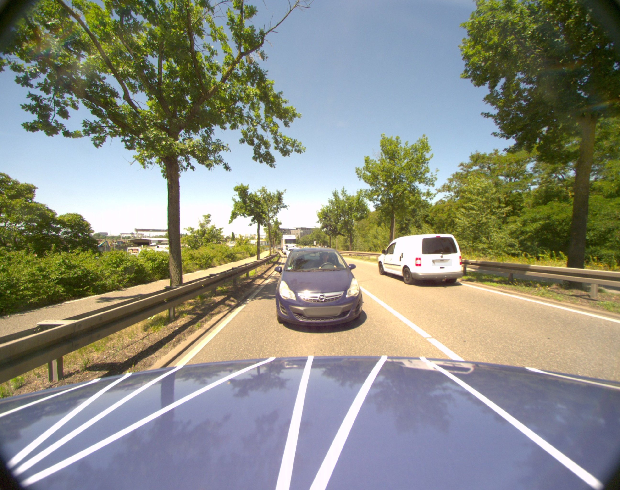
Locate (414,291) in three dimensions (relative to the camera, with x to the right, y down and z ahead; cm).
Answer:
(347, 147, 732)

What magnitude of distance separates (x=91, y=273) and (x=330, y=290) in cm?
748

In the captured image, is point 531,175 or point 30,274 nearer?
point 30,274

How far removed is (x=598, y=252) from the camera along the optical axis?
11054mm

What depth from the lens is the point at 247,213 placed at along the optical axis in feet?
52.3

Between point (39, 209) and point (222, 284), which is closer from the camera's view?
point (222, 284)

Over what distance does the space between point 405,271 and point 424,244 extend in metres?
1.46

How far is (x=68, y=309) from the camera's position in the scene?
18.0ft

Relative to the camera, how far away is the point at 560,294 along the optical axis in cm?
595

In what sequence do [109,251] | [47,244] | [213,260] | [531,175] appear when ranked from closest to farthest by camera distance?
[109,251], [47,244], [213,260], [531,175]

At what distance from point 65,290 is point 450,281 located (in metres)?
10.9

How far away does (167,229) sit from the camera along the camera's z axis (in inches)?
205

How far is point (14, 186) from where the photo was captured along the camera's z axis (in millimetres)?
10466

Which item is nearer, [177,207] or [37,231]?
[177,207]

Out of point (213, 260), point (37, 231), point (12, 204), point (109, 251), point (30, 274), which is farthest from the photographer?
point (213, 260)

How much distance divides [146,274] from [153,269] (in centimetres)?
42

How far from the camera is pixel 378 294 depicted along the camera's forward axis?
23.2 ft

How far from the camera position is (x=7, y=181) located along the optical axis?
10.4m

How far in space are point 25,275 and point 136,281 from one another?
3.34 meters

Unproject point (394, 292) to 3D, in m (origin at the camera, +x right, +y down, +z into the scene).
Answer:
(2.78, 1.50, 7.26)

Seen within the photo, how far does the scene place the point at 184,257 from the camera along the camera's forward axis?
12578mm

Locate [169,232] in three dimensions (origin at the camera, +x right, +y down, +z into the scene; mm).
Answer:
(-3395, -363, 5212)

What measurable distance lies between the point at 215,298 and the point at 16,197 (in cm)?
1125
